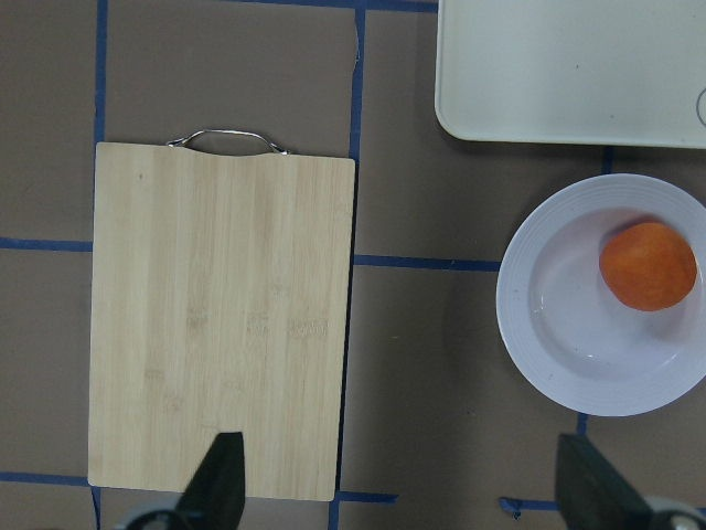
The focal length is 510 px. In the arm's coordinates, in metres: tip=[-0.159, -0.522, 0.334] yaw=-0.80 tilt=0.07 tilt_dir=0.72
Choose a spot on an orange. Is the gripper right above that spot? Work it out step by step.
Orange: pixel (648, 262)
Spot straight below the gripper: (370, 312)
Error right in the image ≈ 0.237 m
Error up in the image ≈ 0.046 m
Image right, in the arm's axes = (cos(yaw), sin(yaw)) = (cos(-0.80), sin(-0.80)) = (0.697, -0.717)
Image up, in the arm's axes = (-sin(yaw), cos(yaw)) = (0.717, 0.697)
Move = error right × image right + error up × image up = 0.237 × (0.697, -0.717) + 0.046 × (0.717, 0.697) = (0.198, -0.138) m
Target = tip + move = (-0.159, -0.522) + (0.198, -0.138) = (0.039, -0.660) m
Length of the move = √(0.198² + (-0.138)²) = 0.241 m
Lined up (within 0.02 m)? 0.241 ≥ 0.02, so no
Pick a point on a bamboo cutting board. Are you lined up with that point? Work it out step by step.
Bamboo cutting board: pixel (222, 253)
Spot straight below the gripper: (370, 312)
Error right in the image ≈ -0.140 m
Error up in the image ≈ 0.061 m
Image right, in the arm's axes = (cos(yaw), sin(yaw)) = (cos(-0.80), sin(-0.80)) = (0.697, -0.717)
Image up, in the arm's axes = (-sin(yaw), cos(yaw)) = (0.717, 0.697)
Move = error right × image right + error up × image up = -0.140 × (0.697, -0.717) + 0.061 × (0.717, 0.697) = (-0.054, 0.143) m
Target = tip + move = (-0.159, -0.522) + (-0.054, 0.143) = (-0.213, -0.379) m
Length of the move = √((-0.054)² + 0.143²) = 0.153 m
Lined up (within 0.02 m)? 0.153 ≥ 0.02, so no
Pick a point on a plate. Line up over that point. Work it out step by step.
Plate: pixel (603, 358)
Spot straight below the gripper: (370, 312)
Error right in the image ≈ 0.225 m
Error up in the image ≈ -0.048 m
Image right, in the arm's axes = (cos(yaw), sin(yaw)) = (cos(-0.80), sin(-0.80)) = (0.697, -0.717)
Image up, in the arm's axes = (-sin(yaw), cos(yaw)) = (0.717, 0.697)
Move = error right × image right + error up × image up = 0.225 × (0.697, -0.717) + (-0.048) × (0.717, 0.697) = (0.122, -0.195) m
Target = tip + move = (-0.159, -0.522) + (0.122, -0.195) = (-0.037, -0.717) m
Length of the move = √(0.122² + (-0.195)²) = 0.230 m
Already lined up (within 0.02 m)? 0.230 ≥ 0.02, so no
